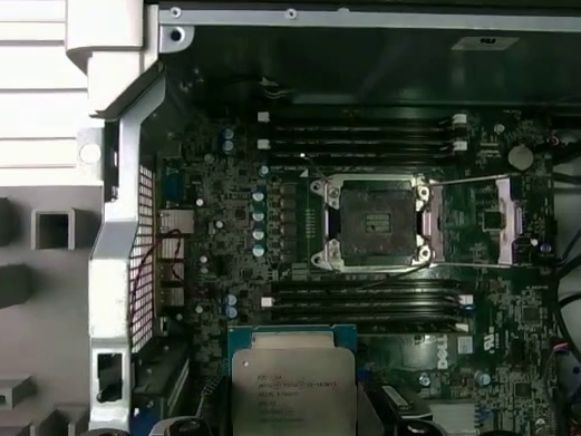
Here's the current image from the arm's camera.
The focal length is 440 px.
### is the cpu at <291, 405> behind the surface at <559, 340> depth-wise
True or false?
false

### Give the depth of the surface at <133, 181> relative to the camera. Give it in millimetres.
roughly 197 mm

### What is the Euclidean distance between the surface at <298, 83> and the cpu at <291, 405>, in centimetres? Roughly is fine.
roughly 21 cm

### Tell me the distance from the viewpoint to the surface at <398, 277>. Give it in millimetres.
roughly 343 mm

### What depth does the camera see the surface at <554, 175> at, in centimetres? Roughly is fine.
roughly 37 cm

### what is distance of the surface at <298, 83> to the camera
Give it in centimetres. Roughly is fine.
roughly 30 cm

